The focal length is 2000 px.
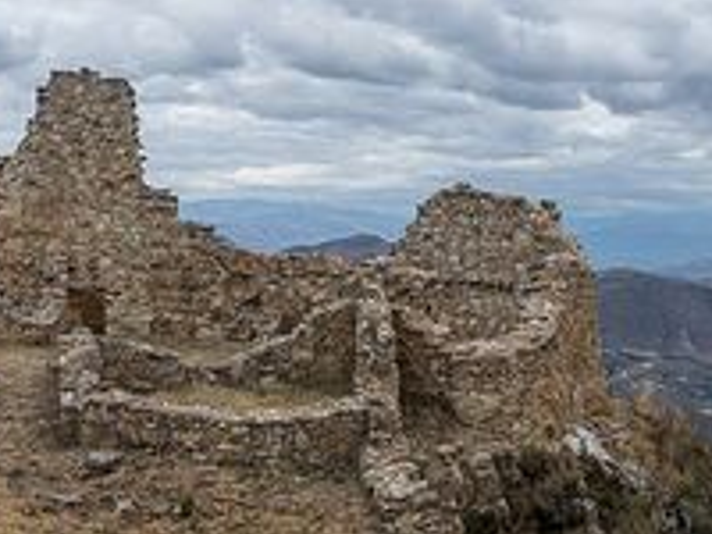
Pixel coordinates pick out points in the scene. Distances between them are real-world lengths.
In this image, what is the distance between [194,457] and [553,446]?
5.90 metres

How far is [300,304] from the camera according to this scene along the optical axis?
105ft

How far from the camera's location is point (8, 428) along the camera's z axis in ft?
81.4

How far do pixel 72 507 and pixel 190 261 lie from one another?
11.6 meters

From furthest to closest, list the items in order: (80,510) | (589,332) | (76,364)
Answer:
1. (589,332)
2. (76,364)
3. (80,510)

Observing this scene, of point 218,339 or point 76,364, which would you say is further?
point 218,339

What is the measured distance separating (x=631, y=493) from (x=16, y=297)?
35.2 ft

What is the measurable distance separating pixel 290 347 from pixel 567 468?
4277mm

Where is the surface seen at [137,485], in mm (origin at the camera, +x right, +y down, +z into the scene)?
(-2459, 2459, 22444)

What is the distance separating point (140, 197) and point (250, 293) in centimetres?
248

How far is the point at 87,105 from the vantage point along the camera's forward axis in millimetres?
32393

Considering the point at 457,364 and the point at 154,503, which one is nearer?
the point at 154,503

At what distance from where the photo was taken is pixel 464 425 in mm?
26720

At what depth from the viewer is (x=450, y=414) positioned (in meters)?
27.0

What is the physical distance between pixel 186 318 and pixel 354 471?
1002 cm

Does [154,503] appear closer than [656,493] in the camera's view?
Yes

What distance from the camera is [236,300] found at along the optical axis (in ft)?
107

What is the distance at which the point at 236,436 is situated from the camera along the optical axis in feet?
76.4

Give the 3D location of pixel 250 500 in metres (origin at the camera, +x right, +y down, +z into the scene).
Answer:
(-1.17, 2.60, 22.32)

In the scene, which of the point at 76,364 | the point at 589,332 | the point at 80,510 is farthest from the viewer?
the point at 589,332

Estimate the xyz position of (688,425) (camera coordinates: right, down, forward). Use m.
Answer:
(5.63, 2.68, 33.94)

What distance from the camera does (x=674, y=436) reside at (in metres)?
32.6

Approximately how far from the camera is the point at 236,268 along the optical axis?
32700mm
